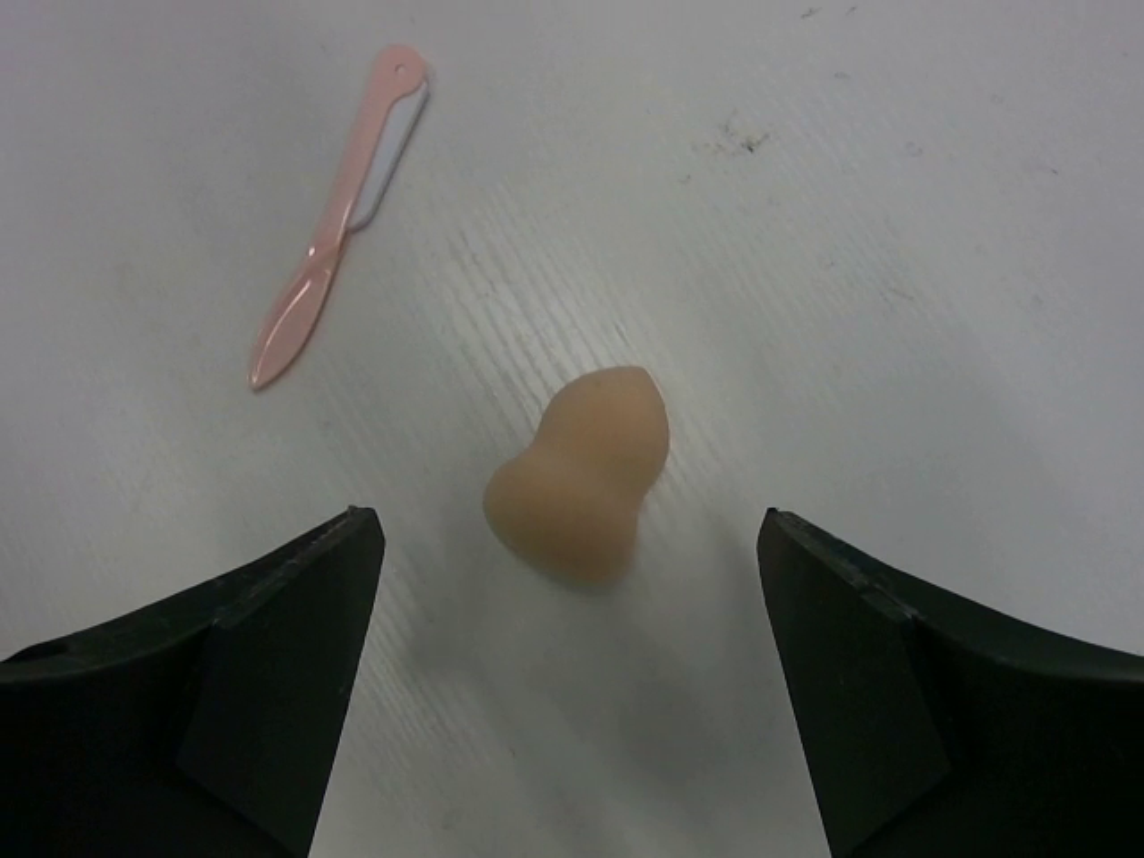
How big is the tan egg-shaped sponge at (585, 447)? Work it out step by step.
Physical span ~ 5.2 cm
Endpoints: (543, 572), (612, 369)
Span in pixels = sqrt((612 - 543)**2 + (572 - 369)**2) = 214 px
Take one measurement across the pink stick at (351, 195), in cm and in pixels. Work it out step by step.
Physical span ~ 10.2 cm
Endpoints: (273, 381), (414, 50)
Span in pixels = sqrt((414 - 273)**2 + (381 - 50)**2) = 360 px
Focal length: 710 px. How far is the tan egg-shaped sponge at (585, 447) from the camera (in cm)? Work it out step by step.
Depth = focal length * physical span / span in pixels = 710 * 5.2 / 214 = 17.3 cm
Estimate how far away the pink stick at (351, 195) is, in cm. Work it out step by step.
Depth = focal length * physical span / span in pixels = 710 * 10.2 / 360 = 20.1 cm
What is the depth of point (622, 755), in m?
0.186
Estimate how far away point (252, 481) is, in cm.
19.1
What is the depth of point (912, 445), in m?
0.192
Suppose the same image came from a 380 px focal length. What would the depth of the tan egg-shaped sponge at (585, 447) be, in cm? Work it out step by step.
Depth = focal length * physical span / span in pixels = 380 * 5.2 / 214 = 9.2 cm
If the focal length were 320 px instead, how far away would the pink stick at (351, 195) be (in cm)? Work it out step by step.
Depth = focal length * physical span / span in pixels = 320 * 10.2 / 360 = 9.1 cm
